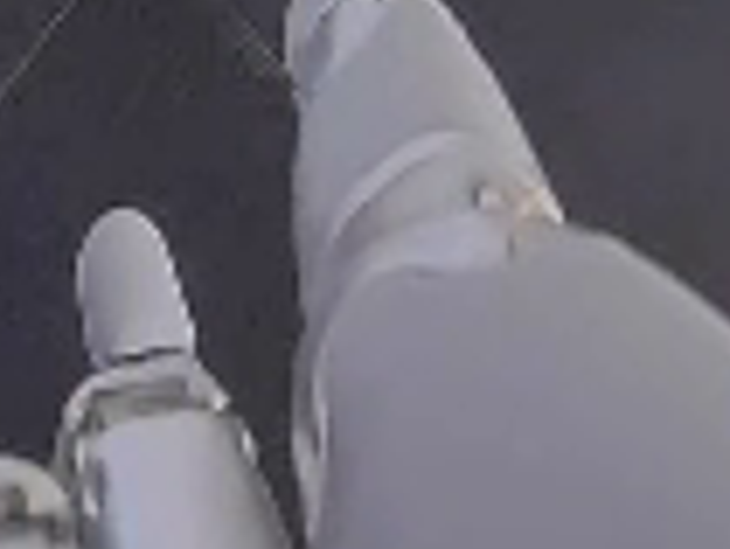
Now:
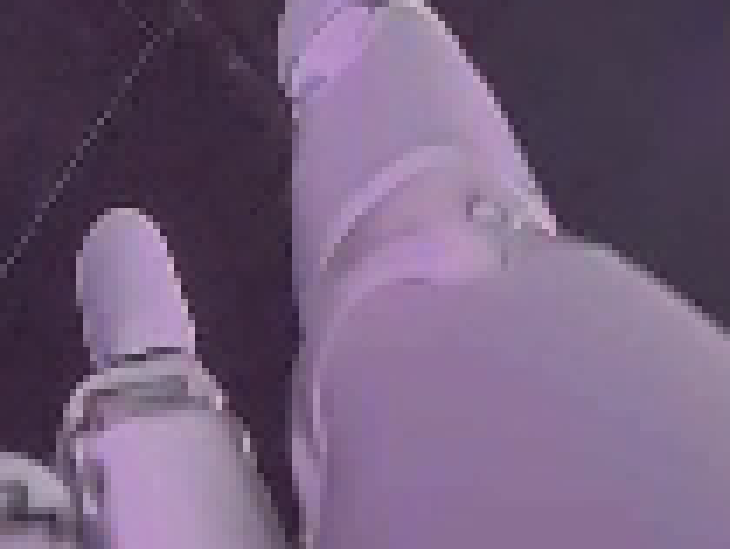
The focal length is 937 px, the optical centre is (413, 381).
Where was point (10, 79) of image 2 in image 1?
out of view
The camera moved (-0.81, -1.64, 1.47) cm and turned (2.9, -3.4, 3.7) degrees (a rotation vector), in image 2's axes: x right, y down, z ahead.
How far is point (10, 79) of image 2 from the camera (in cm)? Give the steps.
Match in image 1: out of view, so can't triangulate
Depth by eye ~ 78.9 cm
